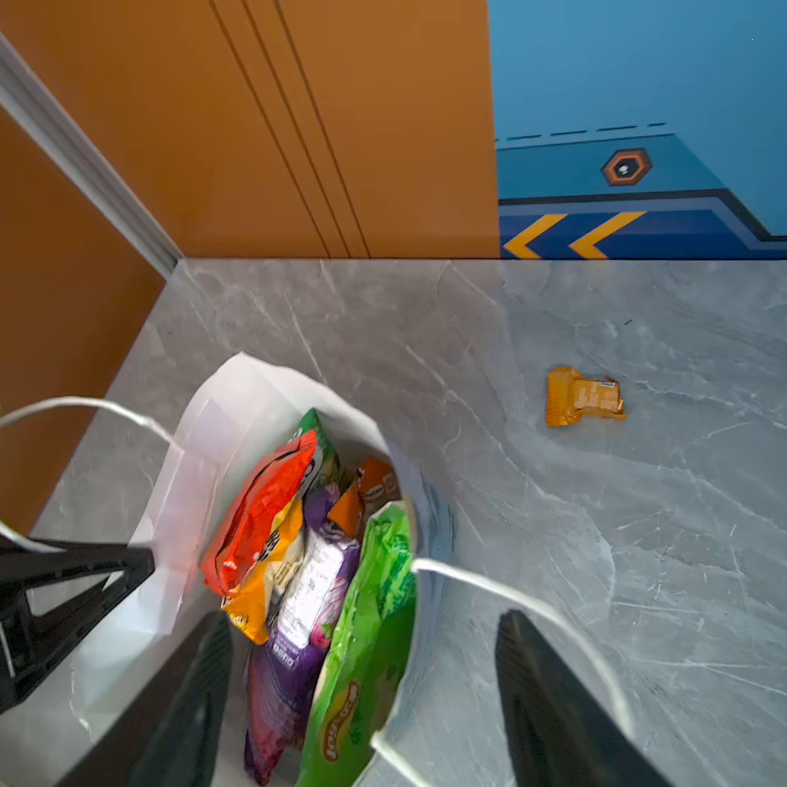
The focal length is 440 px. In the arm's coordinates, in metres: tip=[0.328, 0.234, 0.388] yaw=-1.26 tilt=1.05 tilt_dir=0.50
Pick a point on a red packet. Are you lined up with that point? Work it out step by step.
Red packet: pixel (257, 525)
Where the gripper would land if lowered straight down: (489, 663)
Gap right in the image ~ -0.106 m
Gap up in the image ~ 0.065 m
Image right, in the arm's axes = (cos(yaw), sin(yaw)) = (cos(-1.26), sin(-1.26)) = (0.306, -0.952)
Image up, in the arm's axes = (-sin(yaw), cos(yaw)) = (0.952, 0.306)
Move = gap right * image right + gap up * image up = -0.106 * (0.306, -0.952) + 0.065 * (0.952, 0.306) = (0.029, 0.121) m
Goal = tip + move = (0.328, 0.234) + (0.029, 0.121) = (0.357, 0.355) m
Distance to move = sqrt(0.029**2 + 0.121**2) = 0.124 m
Lined up (within 0.02 m)? 0.124 >= 0.02, so no
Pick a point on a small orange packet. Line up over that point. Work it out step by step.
Small orange packet: pixel (584, 397)
Where the gripper would land if lowered straight down: (489, 663)
Gap right in the image ~ 0.133 m
Gap up in the image ~ 0.224 m
Image right, in the arm's axes = (cos(yaw), sin(yaw)) = (cos(-1.26), sin(-1.26)) = (0.306, -0.952)
Image up, in the arm's axes = (-sin(yaw), cos(yaw)) = (0.952, 0.306)
Move = gap right * image right + gap up * image up = 0.133 * (0.306, -0.952) + 0.224 * (0.952, 0.306) = (0.254, -0.058) m
Goal = tip + move = (0.328, 0.234) + (0.254, -0.058) = (0.582, 0.176) m
Distance to move = sqrt(0.254**2 + (-0.058)**2) = 0.261 m
Lined up before moving (within 0.02 m)? 0.261 >= 0.02, so no
